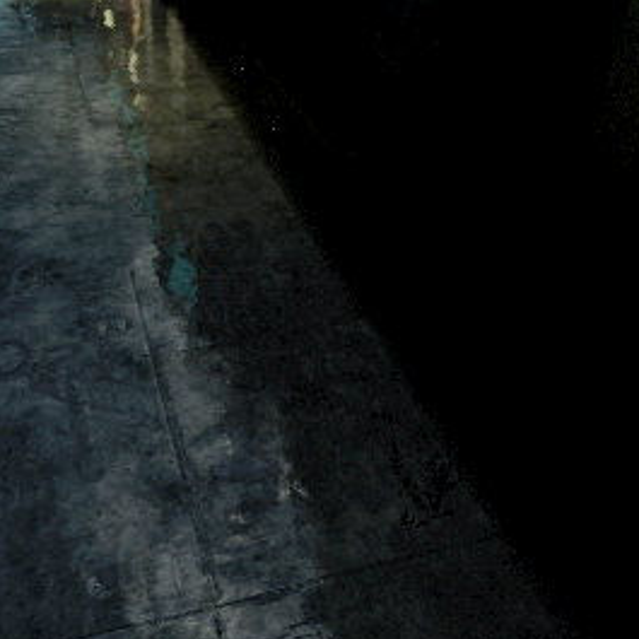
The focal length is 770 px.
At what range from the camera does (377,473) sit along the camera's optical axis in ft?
11.1

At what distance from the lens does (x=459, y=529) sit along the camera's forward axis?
324 centimetres

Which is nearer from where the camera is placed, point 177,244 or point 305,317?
point 305,317

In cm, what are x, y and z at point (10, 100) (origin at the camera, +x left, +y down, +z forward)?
(250, -175, 577)

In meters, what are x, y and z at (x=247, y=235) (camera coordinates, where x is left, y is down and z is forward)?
(0.45, -0.52, 4.60)

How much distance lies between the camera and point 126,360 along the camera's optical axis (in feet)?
12.2

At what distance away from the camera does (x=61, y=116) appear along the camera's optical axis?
18.4ft

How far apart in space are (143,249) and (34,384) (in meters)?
1.14

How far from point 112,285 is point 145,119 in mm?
2086

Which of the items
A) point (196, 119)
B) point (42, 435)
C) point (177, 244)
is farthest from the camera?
point (196, 119)

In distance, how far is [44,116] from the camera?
220 inches

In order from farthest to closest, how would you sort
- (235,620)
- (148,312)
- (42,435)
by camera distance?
(148,312) → (42,435) → (235,620)

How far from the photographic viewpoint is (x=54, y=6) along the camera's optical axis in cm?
765

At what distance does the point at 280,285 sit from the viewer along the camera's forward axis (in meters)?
4.26

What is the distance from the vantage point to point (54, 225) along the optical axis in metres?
4.49

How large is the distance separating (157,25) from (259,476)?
18.4 feet

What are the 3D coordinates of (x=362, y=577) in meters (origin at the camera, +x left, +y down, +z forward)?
(-0.13, 0.87, 3.04)

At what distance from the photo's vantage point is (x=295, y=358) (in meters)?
3.85

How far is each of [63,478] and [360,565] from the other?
3.88 feet

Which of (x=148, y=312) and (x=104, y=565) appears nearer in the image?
(x=104, y=565)

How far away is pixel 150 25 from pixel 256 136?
2704 millimetres

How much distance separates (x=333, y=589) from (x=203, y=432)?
0.83m

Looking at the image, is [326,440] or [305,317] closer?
[326,440]
